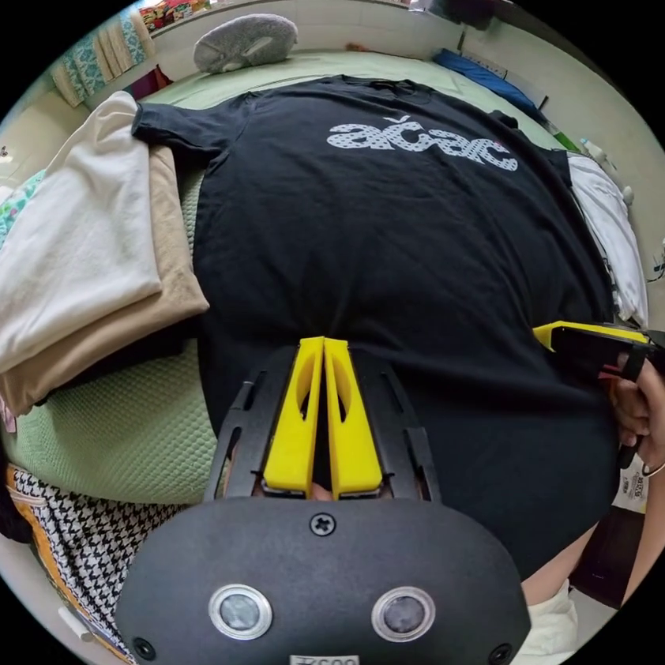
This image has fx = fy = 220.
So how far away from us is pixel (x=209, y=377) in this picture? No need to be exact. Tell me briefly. Looks like 164 mm.
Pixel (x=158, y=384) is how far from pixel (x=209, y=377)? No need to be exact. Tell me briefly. Somewhere around 57 mm.
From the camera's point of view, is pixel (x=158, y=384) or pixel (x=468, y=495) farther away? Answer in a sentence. The farther one is pixel (x=158, y=384).
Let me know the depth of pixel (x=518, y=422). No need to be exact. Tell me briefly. Around 147 mm.
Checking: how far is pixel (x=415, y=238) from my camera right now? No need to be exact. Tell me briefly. Depth: 188 mm.
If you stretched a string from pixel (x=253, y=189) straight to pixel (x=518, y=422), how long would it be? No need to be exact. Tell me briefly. 341 mm
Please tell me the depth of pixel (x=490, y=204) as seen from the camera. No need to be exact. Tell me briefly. Maybe 207 mm.
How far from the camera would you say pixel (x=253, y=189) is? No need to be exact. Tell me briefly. Looks like 198 mm.
